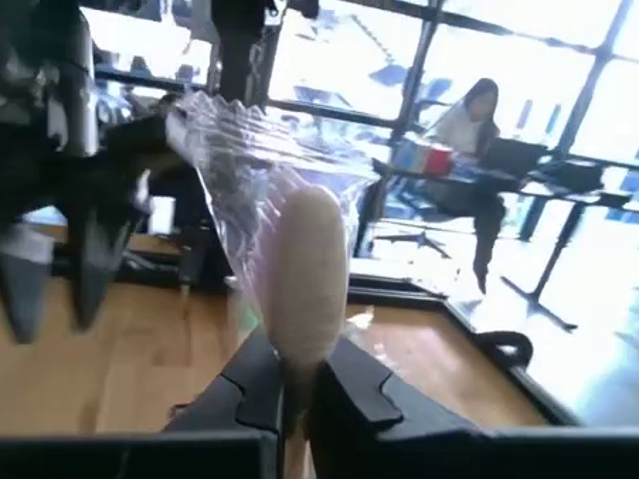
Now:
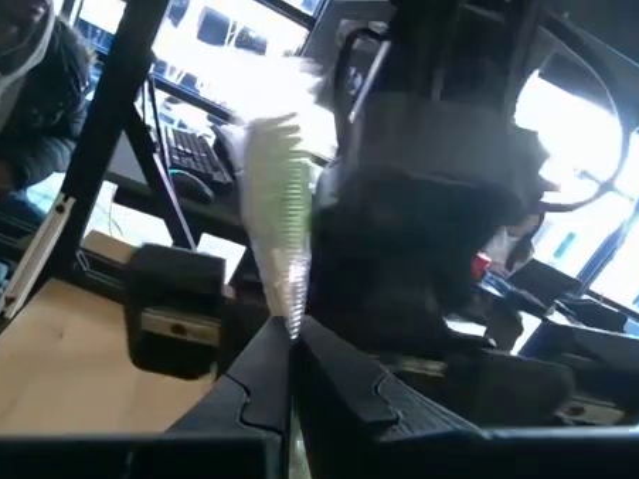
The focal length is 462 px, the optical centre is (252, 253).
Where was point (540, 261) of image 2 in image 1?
[503, 137]
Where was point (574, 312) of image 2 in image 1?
[553, 178]
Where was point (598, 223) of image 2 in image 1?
[557, 84]
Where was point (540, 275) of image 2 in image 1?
[507, 151]
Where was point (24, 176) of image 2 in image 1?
out of view
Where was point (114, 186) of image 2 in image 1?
hidden
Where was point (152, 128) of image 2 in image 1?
out of view
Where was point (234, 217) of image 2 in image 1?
hidden
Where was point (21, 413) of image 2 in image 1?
out of view
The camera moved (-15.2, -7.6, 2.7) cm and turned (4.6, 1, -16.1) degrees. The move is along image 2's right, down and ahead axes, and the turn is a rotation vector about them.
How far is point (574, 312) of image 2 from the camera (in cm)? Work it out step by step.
Same point in image 1: (553, 178)
Lens distortion: small
Without the rotation = (553, 178) rotated by (-4.6, -1, 16.1) degrees = (545, 300)
Parallax in x = 545 - 574 = -29 px
Pixels from centre = 545 - 252 = 293 px
Depth = (focal length · move right - pixels from centre · move ahead) / parallax = (462 · (-15.2) - 293 · 2.7) / (-29) = (-7022.4 - 791.1) / (-29) = -7813.5 / (-29) = 269.4 cm
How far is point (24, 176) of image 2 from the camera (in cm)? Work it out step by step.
Same point in image 1: out of view, so can't triangulate
Depth ≈ 119.1 cm
